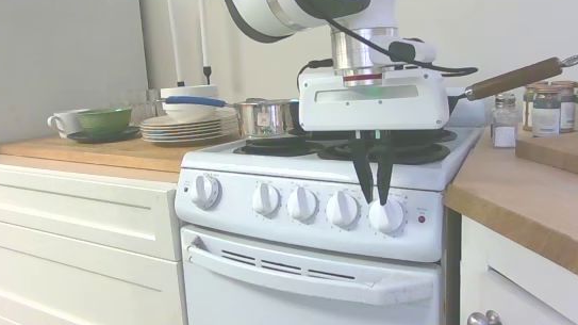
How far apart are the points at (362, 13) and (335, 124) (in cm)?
14.9
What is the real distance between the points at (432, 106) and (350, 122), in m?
0.108
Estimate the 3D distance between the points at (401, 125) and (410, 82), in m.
0.053
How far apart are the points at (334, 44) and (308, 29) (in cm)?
5.3
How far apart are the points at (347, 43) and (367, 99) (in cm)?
7.6
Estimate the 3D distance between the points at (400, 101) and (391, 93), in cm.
1.7
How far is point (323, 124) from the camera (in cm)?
57.0
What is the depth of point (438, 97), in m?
0.487
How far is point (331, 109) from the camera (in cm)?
56.1
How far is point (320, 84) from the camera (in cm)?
56.4
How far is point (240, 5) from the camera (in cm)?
51.9
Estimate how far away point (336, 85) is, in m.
0.554
